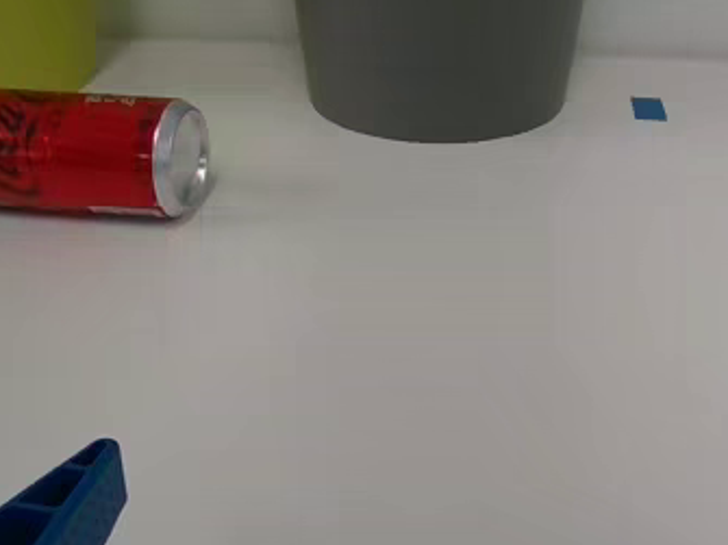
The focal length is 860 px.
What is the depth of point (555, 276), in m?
0.35
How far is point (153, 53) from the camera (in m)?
0.59
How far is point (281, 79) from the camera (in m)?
0.55
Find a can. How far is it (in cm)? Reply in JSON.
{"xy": [40, 150], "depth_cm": 35.7}
